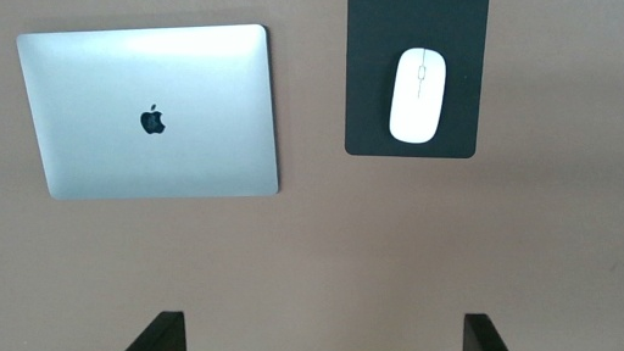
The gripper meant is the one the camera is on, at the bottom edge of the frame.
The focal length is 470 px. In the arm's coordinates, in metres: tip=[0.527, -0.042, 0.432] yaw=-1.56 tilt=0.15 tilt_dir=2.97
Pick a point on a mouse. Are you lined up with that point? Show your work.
Mouse: at (421, 73)
Where the gripper would land: (354, 127)
Gap right in the image: about 0.080 m
Gap up in the image: about 0.067 m
Image right, in the arm's axes = (cos(yaw), sin(yaw)) = (cos(-1.56), sin(-1.56)) = (0.011, -1.000)
Image up, in the arm's axes = (-sin(yaw), cos(yaw)) = (1.000, 0.011)
Move = gap right * image right + gap up * image up = 0.080 * (0.011, -1.000) + 0.067 * (1.000, 0.011) = (0.068, -0.079) m
New position = tip + move = (0.527, -0.042) + (0.068, -0.079) = (0.595, -0.121) m
Length of the move = sqrt(0.068^2 + (-0.079)^2) = 0.104 m
Lined up (within 0.02 m)? 0.104 >= 0.02, so no
